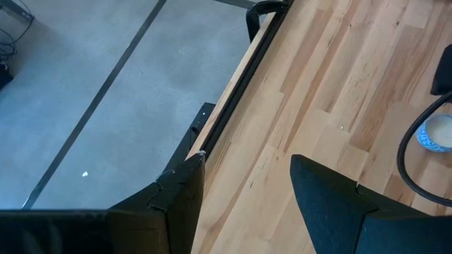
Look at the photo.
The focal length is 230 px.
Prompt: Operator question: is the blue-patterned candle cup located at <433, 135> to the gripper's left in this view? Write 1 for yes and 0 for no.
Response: 0

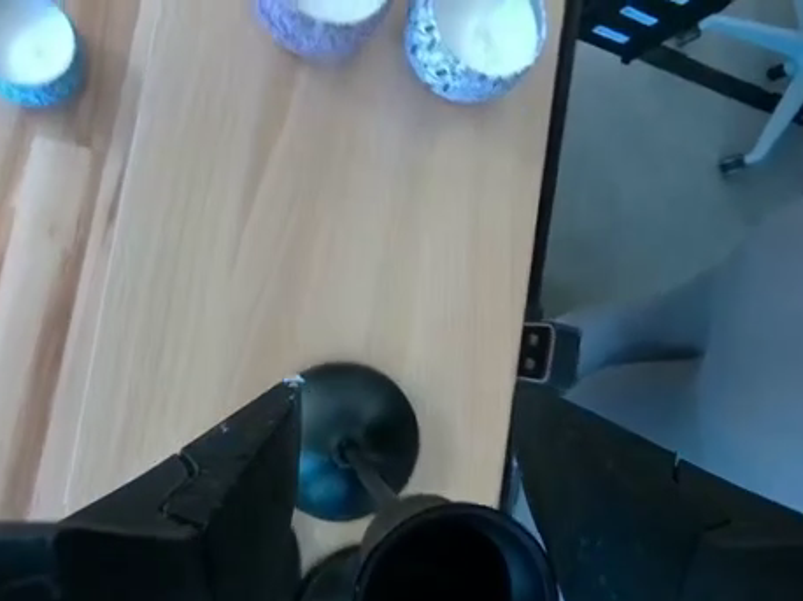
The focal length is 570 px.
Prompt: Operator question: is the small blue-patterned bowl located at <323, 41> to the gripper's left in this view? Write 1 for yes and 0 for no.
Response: 1

